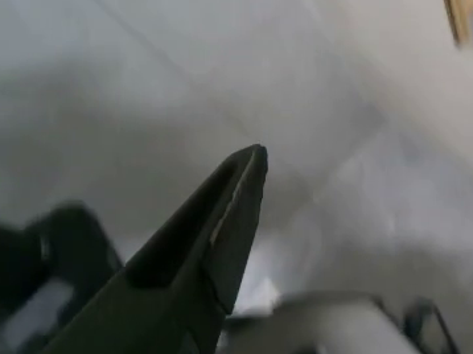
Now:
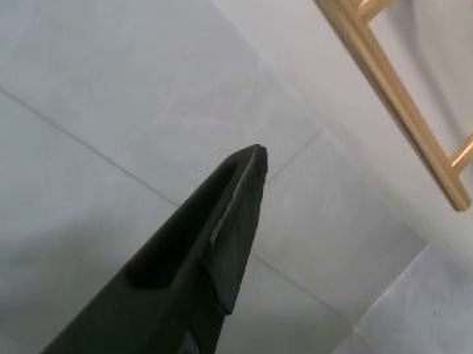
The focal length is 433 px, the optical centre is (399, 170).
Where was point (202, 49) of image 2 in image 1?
out of view
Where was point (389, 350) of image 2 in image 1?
[346, 215]
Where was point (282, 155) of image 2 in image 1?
[262, 17]
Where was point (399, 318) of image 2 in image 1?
[356, 188]
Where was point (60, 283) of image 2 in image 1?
[45, 121]
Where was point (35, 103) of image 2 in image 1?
out of view
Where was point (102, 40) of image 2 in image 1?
out of view
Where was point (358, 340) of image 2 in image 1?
[317, 206]
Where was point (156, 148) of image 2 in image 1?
out of view
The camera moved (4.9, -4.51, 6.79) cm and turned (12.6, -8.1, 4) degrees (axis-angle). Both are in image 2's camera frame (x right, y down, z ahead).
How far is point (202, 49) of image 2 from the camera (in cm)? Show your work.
In image 1: out of view, so can't triangulate
Depth ≈ 48.8 cm
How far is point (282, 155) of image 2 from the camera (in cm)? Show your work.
In image 1: (262, 17)
Lens distortion: small
Without the rotation = (262, 17) rotated by (-12.6, 8.1, -4) degrees = (326, 128)
Disparity in x = 326 - 282 = 44 px
Pixels from centre = 326 - 399 = -73 px
Depth = (focal length · move right - pixels from centre · move ahead) / disparity = (433 · 4.9 - (-73) · 6.79) / 44 = (2121.7 - (-495.67)) / 44 = 2617.37 / 44 = 59.5 cm
